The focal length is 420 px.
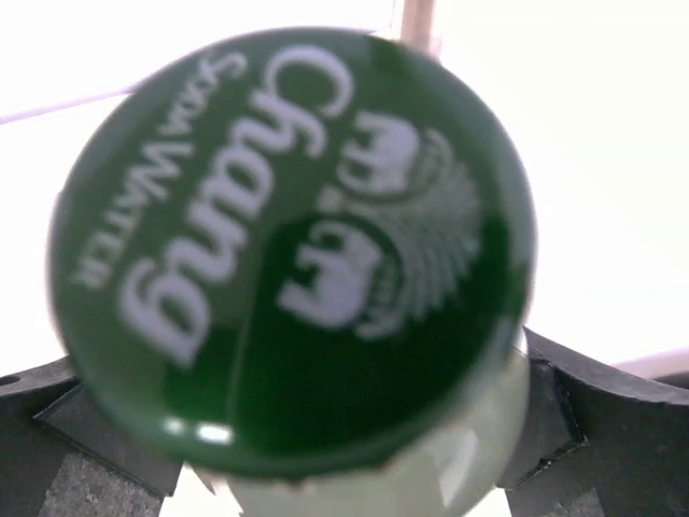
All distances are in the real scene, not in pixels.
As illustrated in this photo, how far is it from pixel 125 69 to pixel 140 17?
4.5cm

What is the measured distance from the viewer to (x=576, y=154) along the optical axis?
0.288m

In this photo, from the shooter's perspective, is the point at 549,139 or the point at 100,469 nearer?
the point at 100,469

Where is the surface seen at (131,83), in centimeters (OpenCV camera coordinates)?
(-17.0, -13.2, 32.1)

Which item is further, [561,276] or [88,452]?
[561,276]

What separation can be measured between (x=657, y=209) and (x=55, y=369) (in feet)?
1.056

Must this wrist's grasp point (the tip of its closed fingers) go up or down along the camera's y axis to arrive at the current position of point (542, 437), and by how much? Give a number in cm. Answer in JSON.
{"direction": "down", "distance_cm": 1.8}

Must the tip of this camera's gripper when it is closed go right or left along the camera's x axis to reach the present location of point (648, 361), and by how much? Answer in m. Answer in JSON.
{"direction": "right", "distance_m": 0.173}

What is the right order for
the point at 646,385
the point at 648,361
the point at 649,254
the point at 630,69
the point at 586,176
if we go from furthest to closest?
the point at 630,69
the point at 586,176
the point at 649,254
the point at 648,361
the point at 646,385

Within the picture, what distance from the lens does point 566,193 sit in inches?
10.93

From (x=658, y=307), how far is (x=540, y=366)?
0.216m

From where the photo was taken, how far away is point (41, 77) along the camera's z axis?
12.56 inches

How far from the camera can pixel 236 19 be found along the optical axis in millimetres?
328

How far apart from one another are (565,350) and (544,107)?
0.859ft

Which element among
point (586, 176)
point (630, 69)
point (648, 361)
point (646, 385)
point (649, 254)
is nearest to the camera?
point (646, 385)

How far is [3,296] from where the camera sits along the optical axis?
0.887 feet

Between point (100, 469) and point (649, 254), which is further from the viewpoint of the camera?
point (649, 254)

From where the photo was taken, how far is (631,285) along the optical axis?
0.253 meters

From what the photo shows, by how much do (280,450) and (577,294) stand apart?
0.784ft

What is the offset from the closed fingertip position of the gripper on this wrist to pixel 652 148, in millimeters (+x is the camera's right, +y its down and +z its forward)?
(211, -93, 138)

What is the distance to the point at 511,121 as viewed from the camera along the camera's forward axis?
0.302m

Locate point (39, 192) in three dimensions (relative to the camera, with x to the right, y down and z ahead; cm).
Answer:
(-22.2, -4.5, 29.6)

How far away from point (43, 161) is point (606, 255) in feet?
1.286

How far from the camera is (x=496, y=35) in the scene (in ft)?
1.092

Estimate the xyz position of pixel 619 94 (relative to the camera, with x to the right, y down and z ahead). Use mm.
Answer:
(194, -118, 305)

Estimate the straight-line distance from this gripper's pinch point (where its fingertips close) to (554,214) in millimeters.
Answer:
188

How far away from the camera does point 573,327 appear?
0.806 feet
